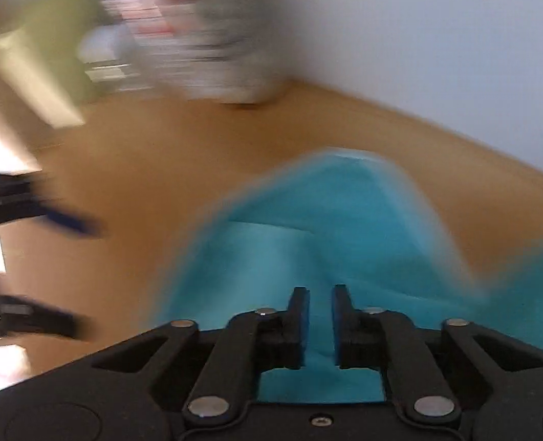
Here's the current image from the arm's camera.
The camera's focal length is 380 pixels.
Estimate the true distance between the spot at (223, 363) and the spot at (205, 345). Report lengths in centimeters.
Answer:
1.4 cm.
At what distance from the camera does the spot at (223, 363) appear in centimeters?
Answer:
7.2 cm.
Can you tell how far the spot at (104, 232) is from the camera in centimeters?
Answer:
41.6 cm.
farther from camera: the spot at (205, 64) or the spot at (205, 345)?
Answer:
The spot at (205, 64).
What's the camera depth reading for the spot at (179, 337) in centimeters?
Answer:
8.2 cm.
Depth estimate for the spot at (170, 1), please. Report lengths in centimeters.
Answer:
31.7 cm.
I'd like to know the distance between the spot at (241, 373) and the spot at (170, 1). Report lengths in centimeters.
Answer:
35.7 cm.
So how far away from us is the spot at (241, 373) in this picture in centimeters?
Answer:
6.8 cm.
